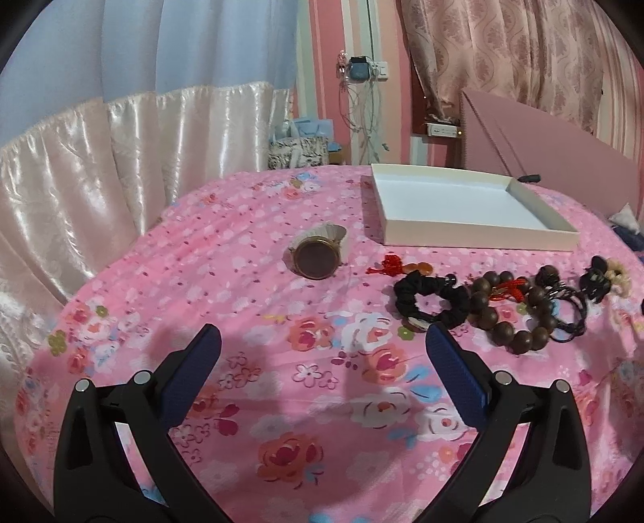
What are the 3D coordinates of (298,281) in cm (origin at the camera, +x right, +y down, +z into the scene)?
(-2.3, 2.4, 23.9)

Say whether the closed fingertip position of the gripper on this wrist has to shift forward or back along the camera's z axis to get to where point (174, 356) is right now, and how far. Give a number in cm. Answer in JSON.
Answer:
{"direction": "back", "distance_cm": 5.6}

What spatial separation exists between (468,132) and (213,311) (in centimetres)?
117.8

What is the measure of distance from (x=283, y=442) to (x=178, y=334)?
0.128 m

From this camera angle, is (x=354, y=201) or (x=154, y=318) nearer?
(x=154, y=318)

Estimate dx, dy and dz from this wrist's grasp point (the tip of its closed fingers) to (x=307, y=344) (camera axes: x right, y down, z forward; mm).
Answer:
(-10, 30, 45)

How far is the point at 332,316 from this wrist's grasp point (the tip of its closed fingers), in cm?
6.9

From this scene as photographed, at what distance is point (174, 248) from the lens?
11.00 inches

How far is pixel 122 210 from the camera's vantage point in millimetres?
287

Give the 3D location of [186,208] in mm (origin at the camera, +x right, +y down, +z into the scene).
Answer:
(-246, -88, 401)

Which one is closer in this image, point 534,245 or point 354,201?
point 534,245

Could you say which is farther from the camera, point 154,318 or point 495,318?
point 154,318

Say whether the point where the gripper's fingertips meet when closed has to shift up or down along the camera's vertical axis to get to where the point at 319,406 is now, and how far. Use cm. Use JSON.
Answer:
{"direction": "down", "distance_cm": 5.8}

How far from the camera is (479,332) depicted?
16.6 centimetres

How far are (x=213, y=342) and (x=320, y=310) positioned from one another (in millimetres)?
118

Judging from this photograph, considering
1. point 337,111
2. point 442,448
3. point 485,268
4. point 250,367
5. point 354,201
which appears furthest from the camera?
point 337,111

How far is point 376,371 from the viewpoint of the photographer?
15.3 centimetres

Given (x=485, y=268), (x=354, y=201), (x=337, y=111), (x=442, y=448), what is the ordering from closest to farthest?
1. (x=442, y=448)
2. (x=485, y=268)
3. (x=354, y=201)
4. (x=337, y=111)

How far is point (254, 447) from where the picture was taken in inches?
4.33

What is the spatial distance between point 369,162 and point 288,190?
2.821 ft

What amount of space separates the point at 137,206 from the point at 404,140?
112.7 cm

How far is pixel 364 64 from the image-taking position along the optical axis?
2.816ft

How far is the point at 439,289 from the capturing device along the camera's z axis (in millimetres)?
203

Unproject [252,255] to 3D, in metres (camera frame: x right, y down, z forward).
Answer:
(-0.077, -0.001, 0.271)

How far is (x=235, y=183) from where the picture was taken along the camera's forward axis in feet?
1.638

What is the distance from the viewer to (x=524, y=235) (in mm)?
238

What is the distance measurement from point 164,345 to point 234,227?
18.3 centimetres
